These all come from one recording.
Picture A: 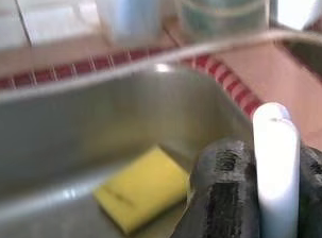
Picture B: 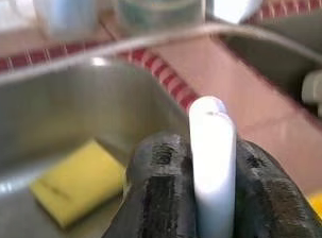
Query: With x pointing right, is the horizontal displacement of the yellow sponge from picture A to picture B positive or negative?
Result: negative
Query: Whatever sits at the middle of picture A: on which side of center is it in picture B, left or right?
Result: left
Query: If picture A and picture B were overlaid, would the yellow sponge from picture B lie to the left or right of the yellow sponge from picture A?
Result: left
